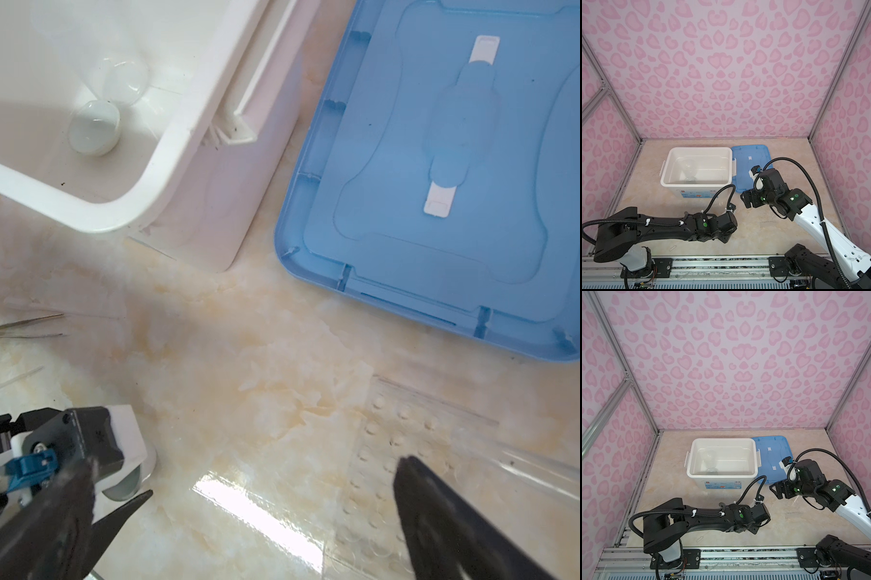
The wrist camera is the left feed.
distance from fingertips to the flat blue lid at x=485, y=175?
The gap is 11.7 inches.
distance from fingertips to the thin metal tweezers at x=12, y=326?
The gap is 14.5 inches.
